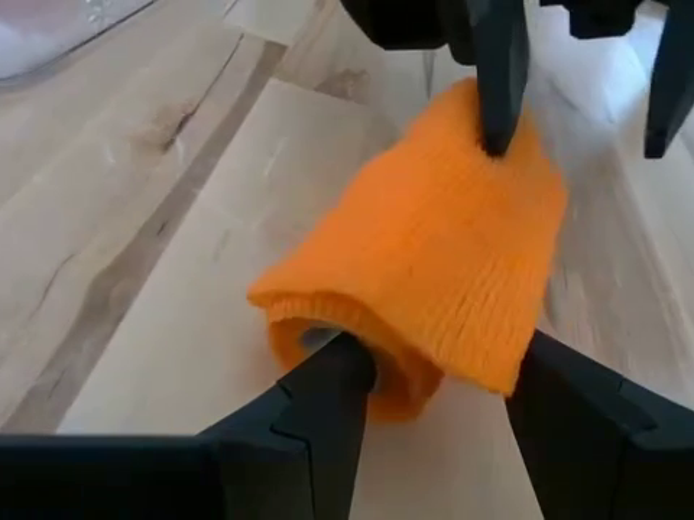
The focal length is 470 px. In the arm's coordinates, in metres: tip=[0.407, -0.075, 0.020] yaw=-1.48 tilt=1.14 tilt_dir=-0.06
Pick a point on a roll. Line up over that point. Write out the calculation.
Roll: pixel (428, 275)
Going straight down, the gripper lands at: (431, 346)
Offset right in the picture ≈ -0.010 m
Offset up in the picture ≈ -0.002 m
Picture right, in the arm's axes = (cos(yaw), sin(yaw)) = (cos(-1.48), sin(-1.48)) = (0.091, -0.996)
Picture up, in the arm's axes = (-sin(yaw), cos(yaw)) = (0.996, 0.091)
Move = offset right × picture right + offset up × picture up = -0.010 × (0.091, -0.996) + (-0.002) × (0.996, 0.091) = (-0.003, 0.010) m
New position = tip + move = (0.407, -0.075) + (-0.003, 0.010) = (0.404, -0.065) m
Length of the move = √((-0.003)² + 0.010²) = 0.010 m
Lined up before moving (within 0.02 m)? 0.010 < 0.02, so yes
